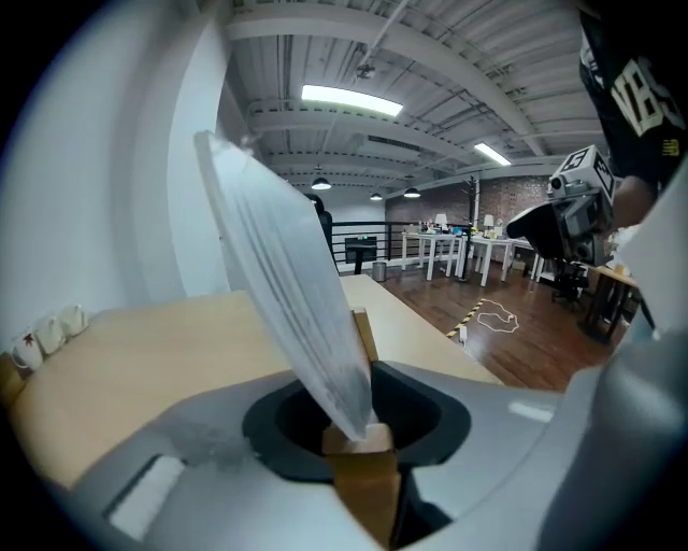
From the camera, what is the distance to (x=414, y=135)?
7.894 ft

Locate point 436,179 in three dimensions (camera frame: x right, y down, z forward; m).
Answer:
(2.688, -3.131, 4.124)

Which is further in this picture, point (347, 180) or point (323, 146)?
point (347, 180)

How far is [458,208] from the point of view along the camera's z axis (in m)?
3.733

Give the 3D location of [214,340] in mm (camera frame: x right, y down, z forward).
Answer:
(-187, 82, 182)

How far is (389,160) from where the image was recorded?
3.814 meters

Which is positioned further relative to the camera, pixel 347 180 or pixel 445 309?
pixel 347 180

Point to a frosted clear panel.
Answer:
(285, 281)

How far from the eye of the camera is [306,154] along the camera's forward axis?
3.443 meters

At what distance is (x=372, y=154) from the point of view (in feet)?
10.440

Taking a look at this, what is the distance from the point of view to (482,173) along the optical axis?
3.106m

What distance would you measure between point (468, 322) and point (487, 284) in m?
1.401

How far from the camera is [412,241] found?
3.668 m

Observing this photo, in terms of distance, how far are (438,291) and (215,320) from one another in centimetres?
236.9

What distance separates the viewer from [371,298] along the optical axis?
0.300 m

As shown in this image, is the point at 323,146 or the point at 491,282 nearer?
the point at 491,282

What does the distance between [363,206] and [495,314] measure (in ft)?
14.246

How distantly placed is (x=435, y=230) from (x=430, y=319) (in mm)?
1915
